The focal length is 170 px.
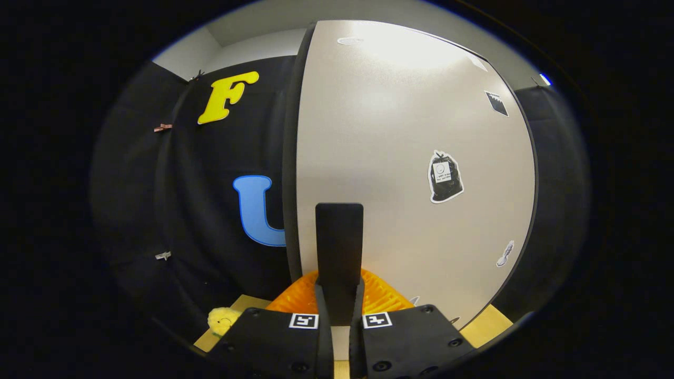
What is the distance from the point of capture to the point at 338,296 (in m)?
0.11

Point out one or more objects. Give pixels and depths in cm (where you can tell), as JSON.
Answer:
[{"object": "yellow plush toy", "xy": [224, 319]}, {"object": "tall pale grey cabinet door", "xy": [400, 158], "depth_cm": 14.4}, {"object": "flat black upright handle", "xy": [339, 237], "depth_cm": 10.9}, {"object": "booth wall", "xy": [210, 210], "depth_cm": 54.4}]

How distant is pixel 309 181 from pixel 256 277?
0.68 meters

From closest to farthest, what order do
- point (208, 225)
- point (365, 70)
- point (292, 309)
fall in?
point (292, 309) → point (365, 70) → point (208, 225)

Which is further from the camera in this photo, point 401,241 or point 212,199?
point 212,199

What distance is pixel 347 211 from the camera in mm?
108

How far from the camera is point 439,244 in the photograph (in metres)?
0.15

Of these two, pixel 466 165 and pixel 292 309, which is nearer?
pixel 292 309

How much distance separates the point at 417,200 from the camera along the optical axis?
0.15 metres

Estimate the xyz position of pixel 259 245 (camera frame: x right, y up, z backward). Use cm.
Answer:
(-30.9, -21.3, -57.6)

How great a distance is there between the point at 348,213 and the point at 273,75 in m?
0.80

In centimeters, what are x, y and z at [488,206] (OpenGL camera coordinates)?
(17.2, -1.3, -14.7)

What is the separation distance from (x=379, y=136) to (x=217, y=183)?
2.138 feet

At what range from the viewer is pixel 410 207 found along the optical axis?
14.7 cm

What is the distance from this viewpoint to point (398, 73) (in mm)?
133

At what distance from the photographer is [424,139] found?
141mm

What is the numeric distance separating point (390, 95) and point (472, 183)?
13.4cm

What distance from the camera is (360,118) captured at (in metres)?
0.14
